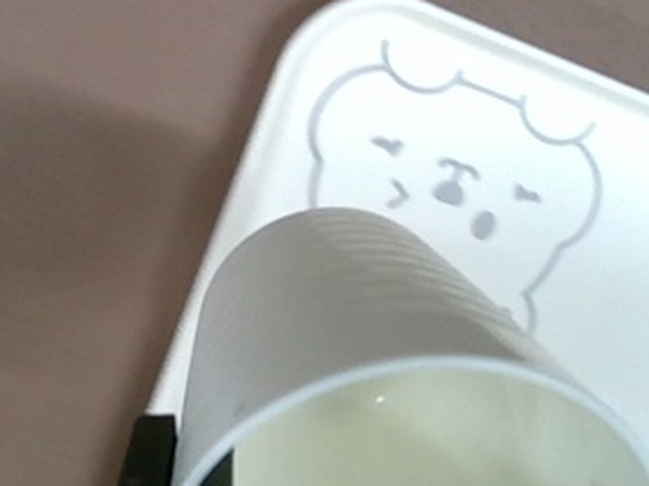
Query: If I'm looking through this camera, how far away is the spot at pixel [640, 89]?
1: 37.9 inches 2: 21.3 inches 3: 12.0 inches
Result: 3: 12.0 inches
Query: If I'm looking through this camera, how far away is the cup wall at [417, 456]?
1: 7.8 inches 2: 26.3 inches 3: 14.4 inches 4: 4.3 inches
Result: 1: 7.8 inches
Query: If I'm looking through this camera, how far away is the spot at pixel [198, 456]?
1: 44.2 inches 2: 5.2 inches 3: 10.6 inches 4: 21.7 inches
Result: 2: 5.2 inches
Query: If I'm looking through this camera, how far away is the spot at pixel [73, 368]?
1: 6.6 inches 2: 11.0 inches
Result: 2: 11.0 inches
Query: If I'm looking through this camera, how far away is the spot at pixel [354, 263]?
1: 1.5 inches 2: 3.9 inches 3: 6.3 inches 4: 2.4 inches
Result: 3: 6.3 inches
